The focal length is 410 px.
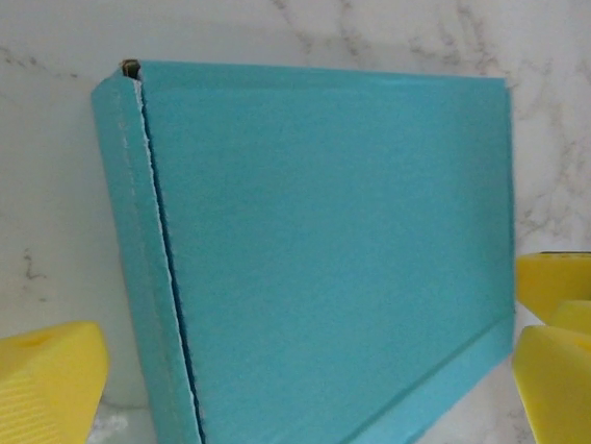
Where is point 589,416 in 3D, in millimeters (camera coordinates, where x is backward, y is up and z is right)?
(-70, -34, 52)

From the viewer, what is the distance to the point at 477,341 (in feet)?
0.677

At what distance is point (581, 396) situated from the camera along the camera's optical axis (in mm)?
72

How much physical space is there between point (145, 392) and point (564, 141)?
0.381 meters

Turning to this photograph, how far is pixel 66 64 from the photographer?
107 millimetres

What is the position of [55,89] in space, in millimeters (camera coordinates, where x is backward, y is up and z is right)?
(-106, 34, -62)

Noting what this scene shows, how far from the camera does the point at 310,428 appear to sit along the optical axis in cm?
13.4

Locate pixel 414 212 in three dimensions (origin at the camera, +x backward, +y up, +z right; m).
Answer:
(-0.164, 0.004, 0.048)

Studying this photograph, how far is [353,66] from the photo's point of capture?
0.175 m

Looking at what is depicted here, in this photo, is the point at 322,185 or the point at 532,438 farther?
the point at 532,438

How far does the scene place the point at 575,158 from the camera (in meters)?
0.373

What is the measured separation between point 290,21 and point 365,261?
0.307ft

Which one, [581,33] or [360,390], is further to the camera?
[581,33]

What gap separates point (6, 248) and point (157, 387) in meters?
0.053

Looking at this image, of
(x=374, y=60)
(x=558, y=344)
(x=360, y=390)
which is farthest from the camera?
(x=374, y=60)

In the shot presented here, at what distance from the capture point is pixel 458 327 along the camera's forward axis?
19.3 centimetres

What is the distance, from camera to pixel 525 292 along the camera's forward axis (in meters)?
0.242

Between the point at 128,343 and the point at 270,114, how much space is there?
0.260ft

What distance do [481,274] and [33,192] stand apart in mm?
193

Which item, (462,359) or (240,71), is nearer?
(240,71)

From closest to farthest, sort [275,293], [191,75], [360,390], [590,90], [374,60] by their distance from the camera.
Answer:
[191,75]
[275,293]
[360,390]
[374,60]
[590,90]

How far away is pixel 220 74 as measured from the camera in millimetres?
104

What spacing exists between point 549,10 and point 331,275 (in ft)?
1.033
